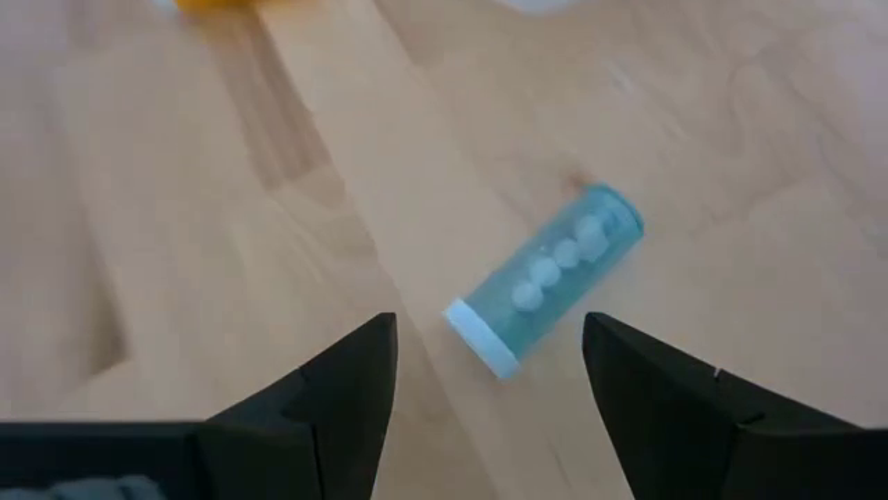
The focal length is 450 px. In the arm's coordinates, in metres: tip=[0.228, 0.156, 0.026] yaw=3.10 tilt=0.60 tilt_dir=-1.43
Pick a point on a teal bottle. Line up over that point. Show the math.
Teal bottle: at (545, 278)
Going straight down, the gripper lands at: (491, 330)
Offset right in the picture: about 0.015 m
Offset up in the picture: about 0.015 m
Picture right, in the arm's axes = (cos(yaw), sin(yaw)) = (cos(3.10), sin(3.10)) = (-0.999, 0.042)
Picture up, in the arm's axes = (-sin(yaw), cos(yaw)) = (-0.042, -0.999)
Move = offset right * picture right + offset up * picture up = 0.015 * (-0.999, 0.042) + 0.015 * (-0.042, -0.999) = (-0.016, -0.014) m
Target = tip + move = (0.228, 0.156) + (-0.016, -0.014) = (0.212, 0.142) m
Length of the move = sqrt((-0.016)^2 + (-0.014)^2) = 0.021 m
Lined up already (within 0.02 m)? 0.021 >= 0.02, so no
